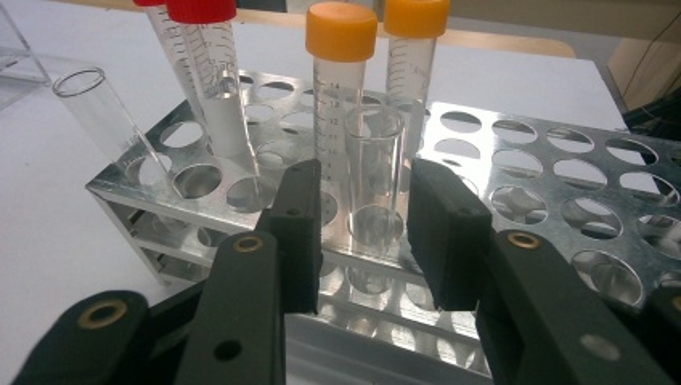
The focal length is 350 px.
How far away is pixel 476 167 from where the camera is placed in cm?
13.6

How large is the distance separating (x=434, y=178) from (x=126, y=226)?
129 millimetres

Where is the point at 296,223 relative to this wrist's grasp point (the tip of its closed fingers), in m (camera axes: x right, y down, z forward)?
(-0.018, 0.000, -0.037)

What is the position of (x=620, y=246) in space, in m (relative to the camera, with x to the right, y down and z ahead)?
(0.089, 0.017, 0.109)

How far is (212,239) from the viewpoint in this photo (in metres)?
0.150

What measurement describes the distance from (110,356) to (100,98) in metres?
0.092

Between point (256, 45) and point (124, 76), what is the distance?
5.35 inches

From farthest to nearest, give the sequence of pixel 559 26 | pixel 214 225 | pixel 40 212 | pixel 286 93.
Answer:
pixel 559 26
pixel 40 212
pixel 286 93
pixel 214 225

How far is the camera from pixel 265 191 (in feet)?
0.419

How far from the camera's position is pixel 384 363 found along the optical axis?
155 mm

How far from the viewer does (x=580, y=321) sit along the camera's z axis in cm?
5.1

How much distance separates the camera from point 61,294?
0.585 feet

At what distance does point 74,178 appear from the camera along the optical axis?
239mm

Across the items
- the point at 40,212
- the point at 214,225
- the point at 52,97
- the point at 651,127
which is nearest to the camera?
the point at 214,225

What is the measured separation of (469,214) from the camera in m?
0.075

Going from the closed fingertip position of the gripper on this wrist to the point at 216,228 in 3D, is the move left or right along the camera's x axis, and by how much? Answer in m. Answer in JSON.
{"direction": "left", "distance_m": 0.052}

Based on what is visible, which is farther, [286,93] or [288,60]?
[288,60]

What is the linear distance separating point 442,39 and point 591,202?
0.369 metres

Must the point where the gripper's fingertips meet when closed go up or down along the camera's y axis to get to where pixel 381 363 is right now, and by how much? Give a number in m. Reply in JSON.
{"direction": "down", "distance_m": 0.070}

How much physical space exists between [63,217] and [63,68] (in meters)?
0.224

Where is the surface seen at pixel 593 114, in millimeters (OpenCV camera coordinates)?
(213, -65, 291)

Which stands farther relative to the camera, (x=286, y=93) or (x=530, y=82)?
(x=530, y=82)

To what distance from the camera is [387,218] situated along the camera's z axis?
112 mm

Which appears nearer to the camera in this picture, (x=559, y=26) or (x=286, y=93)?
(x=286, y=93)

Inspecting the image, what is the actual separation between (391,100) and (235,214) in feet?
0.232

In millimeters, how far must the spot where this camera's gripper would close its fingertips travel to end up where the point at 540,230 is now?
57

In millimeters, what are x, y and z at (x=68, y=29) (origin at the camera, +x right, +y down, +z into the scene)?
(-329, -197, 420)
